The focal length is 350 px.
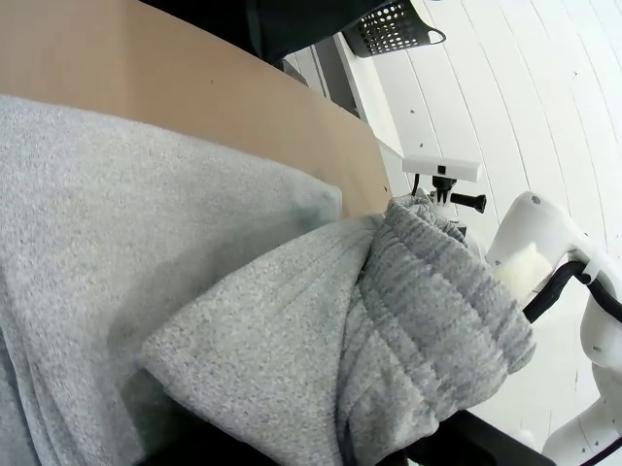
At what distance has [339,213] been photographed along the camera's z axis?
0.349 metres

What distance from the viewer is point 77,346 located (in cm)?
9.1

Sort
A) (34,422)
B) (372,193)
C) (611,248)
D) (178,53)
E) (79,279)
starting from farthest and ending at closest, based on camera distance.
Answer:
(611,248)
(372,193)
(178,53)
(79,279)
(34,422)

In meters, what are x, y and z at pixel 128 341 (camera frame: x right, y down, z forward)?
(-0.065, 0.037, 0.110)

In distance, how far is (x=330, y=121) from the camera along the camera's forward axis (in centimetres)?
42.1

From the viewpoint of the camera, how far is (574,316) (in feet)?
4.582

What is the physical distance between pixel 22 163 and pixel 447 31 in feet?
5.901

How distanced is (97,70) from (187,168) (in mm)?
65

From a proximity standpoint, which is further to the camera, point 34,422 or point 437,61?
point 437,61

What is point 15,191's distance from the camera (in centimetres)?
8.1

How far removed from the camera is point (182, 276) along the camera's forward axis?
144 millimetres

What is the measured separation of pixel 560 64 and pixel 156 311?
1.940 metres

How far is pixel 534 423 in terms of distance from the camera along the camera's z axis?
1.460 meters

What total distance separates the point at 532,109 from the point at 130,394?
6.013 ft

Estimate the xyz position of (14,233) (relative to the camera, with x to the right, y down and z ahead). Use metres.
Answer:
(-0.090, -0.001, 0.079)

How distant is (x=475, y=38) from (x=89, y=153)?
179.7cm

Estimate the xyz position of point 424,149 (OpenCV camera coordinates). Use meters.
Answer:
(0.538, -0.413, 1.565)

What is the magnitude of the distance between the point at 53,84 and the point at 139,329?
0.326 feet

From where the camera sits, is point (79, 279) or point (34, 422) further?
point (79, 279)

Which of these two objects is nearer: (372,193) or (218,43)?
(218,43)

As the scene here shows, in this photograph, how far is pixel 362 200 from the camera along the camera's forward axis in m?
0.462

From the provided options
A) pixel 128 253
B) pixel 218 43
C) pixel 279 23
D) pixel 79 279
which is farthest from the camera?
pixel 279 23

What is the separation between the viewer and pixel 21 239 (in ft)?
0.267
